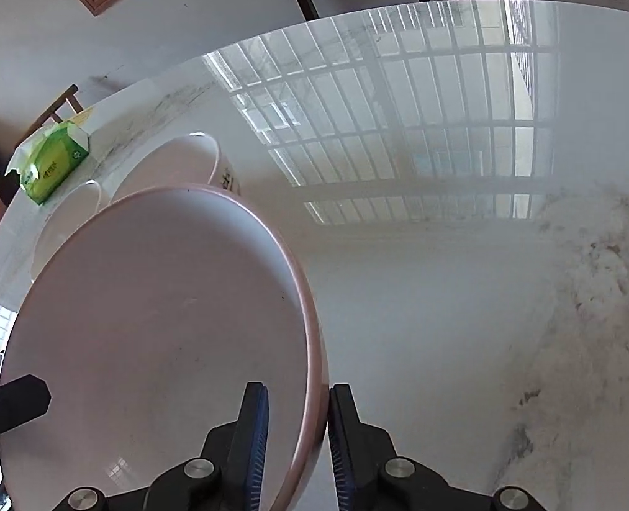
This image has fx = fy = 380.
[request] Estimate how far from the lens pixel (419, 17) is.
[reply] ~14.3 in
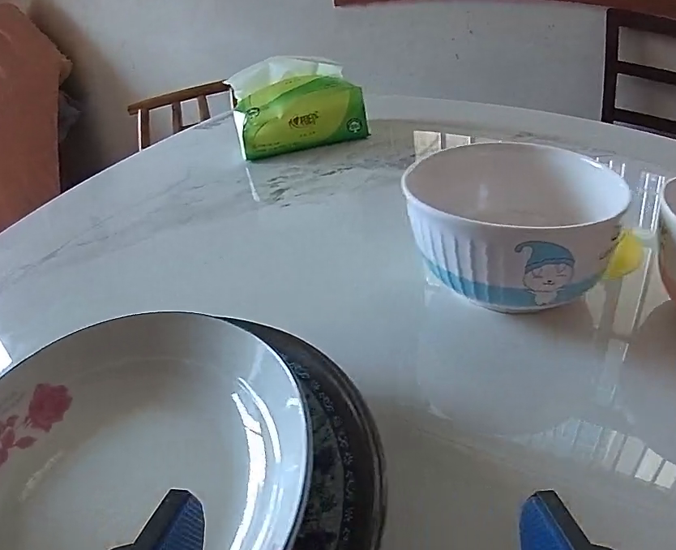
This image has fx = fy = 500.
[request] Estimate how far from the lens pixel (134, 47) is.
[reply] ~66.6 in
